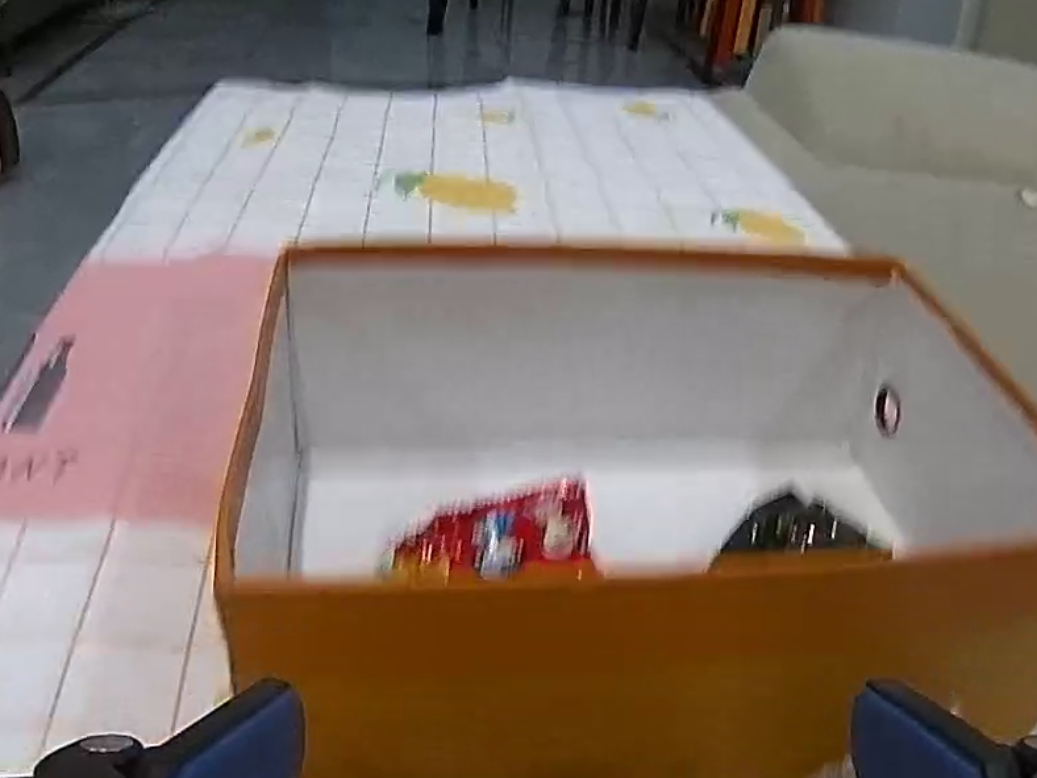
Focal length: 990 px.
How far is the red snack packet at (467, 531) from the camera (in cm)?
38.4
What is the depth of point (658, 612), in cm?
26.9
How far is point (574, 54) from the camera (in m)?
3.126
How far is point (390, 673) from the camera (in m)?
0.268
